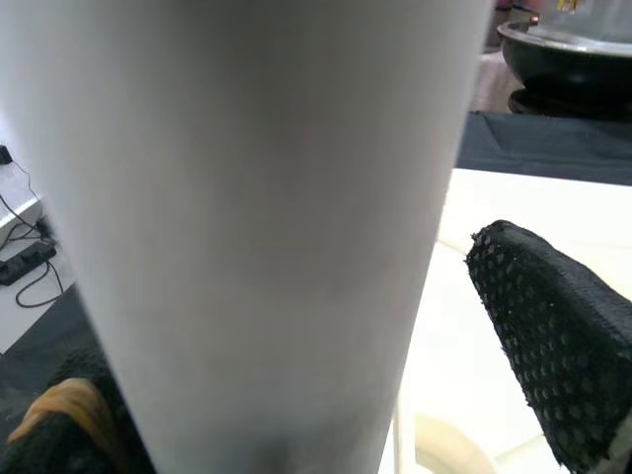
measured depth of the spot at (42, 319) (cm) ... 25.1
the spot at (518, 240) depth (from camera) (cm) ... 8.3
the spot at (35, 338) vs the spot at (544, 346) farther ... spot at (35, 338)
direct distance the spot at (566, 393)–the spot at (594, 307) (cm) ... 1.5
the spot at (566, 393) distance from lens (cm) ... 6.5
the spot at (594, 307) z-depth (cm) ... 6.3
